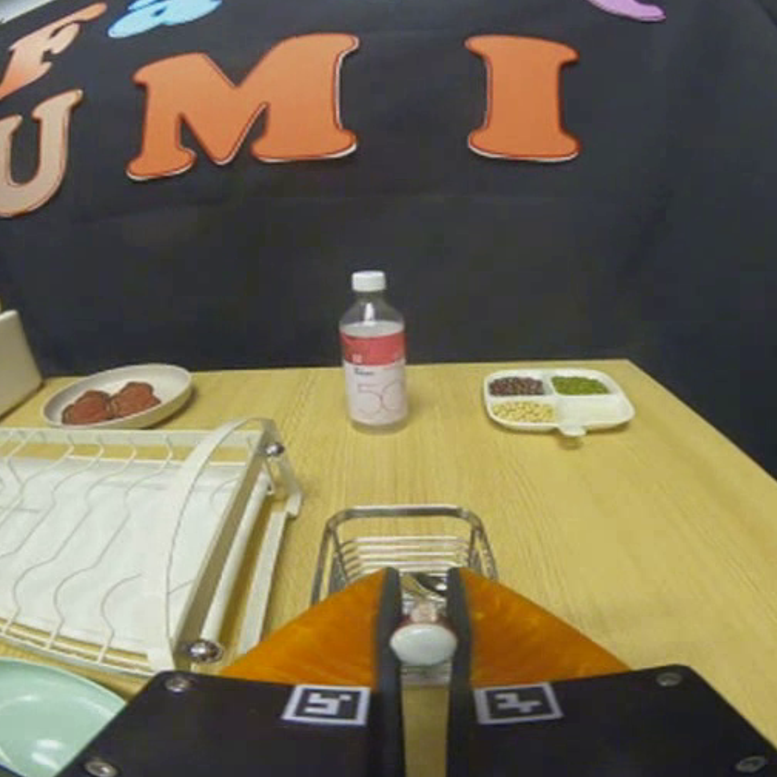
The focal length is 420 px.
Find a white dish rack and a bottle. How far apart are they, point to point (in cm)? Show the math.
White dish rack: at (62, 534), depth: about 27.9 cm
Bottle: at (370, 322), depth: about 41.0 cm
Offset across the image: about 34.2 cm
Depth offset = 41.0 - 27.9 = 13.1 cm
Straight-line distance = sqrt(offset across the image^2 + depth offset^2) = sqrt(34.2^2 + 13.1^2) = 36.6 cm
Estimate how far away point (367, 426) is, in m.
0.444
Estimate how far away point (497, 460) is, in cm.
40.4
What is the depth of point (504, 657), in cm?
8.3
